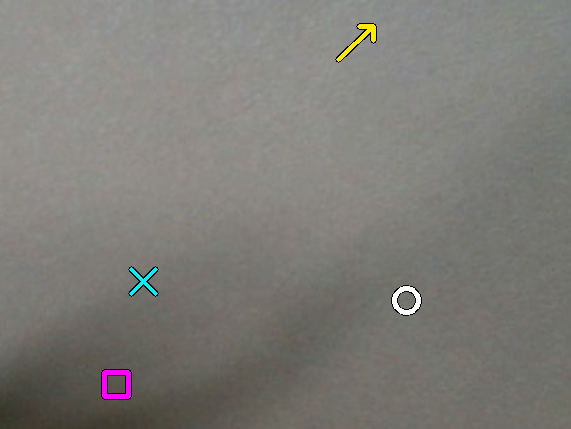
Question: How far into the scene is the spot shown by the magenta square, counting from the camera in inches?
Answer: 5.5 inches

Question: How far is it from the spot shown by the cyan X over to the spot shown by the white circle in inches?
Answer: 1.8 inches

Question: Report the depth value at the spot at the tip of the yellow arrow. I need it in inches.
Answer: 5.5 inches

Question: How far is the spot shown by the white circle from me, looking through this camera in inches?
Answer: 5.8 inches

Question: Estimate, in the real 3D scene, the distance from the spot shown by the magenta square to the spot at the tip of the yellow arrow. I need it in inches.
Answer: 2.9 inches

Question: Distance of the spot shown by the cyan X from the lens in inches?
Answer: 5.4 inches

